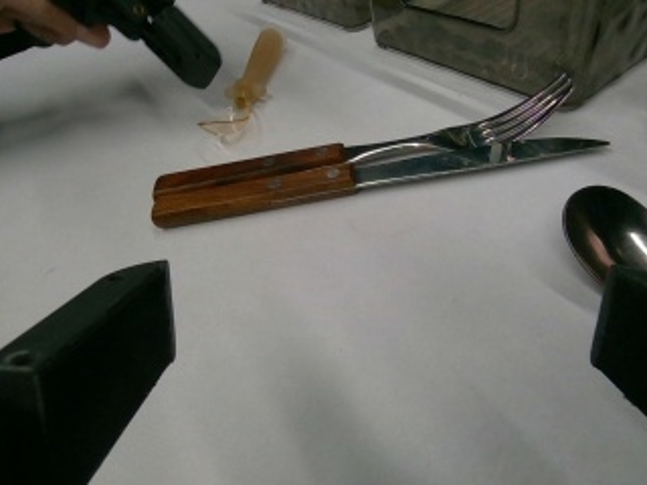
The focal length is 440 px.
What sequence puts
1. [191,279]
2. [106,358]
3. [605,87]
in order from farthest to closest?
[605,87], [191,279], [106,358]

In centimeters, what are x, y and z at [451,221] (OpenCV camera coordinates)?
(5.1, -0.8, 17.4)

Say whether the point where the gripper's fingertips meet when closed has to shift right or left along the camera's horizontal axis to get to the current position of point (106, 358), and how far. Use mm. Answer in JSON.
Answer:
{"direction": "left", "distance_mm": 45}

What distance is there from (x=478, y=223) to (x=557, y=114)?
0.265 ft

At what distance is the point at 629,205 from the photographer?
0.139 meters

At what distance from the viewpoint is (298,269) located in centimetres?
17.7

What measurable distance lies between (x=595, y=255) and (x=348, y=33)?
0.813 feet

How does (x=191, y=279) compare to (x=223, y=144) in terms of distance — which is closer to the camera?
(x=191, y=279)

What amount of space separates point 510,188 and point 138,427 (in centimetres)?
16.4

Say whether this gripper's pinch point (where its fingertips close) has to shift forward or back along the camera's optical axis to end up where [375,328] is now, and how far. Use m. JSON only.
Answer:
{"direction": "forward", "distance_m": 0.039}

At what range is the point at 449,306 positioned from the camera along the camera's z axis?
14.9 cm

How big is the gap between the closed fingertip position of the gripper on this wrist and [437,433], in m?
0.053

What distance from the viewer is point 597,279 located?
137 mm

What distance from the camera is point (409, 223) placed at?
180mm

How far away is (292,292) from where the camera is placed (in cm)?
17.0

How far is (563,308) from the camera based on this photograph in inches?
5.46

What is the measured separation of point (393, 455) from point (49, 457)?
91 millimetres

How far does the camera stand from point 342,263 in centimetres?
17.4

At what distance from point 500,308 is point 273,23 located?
31.5 centimetres

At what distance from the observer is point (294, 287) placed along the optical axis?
0.562 feet

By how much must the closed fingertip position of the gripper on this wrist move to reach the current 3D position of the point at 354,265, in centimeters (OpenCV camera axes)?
(0.0, 0.3, 5.9)

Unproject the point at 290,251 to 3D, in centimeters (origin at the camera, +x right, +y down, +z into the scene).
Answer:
(-1.4, 0.4, 18.5)

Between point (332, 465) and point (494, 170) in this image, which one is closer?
point (332, 465)

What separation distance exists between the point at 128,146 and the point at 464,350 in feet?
0.780

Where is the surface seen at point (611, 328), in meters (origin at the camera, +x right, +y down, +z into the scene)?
(0.056, 0.017, 0.083)

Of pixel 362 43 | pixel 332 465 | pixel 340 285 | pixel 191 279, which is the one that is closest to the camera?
pixel 332 465

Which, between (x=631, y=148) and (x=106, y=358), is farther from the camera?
(x=631, y=148)
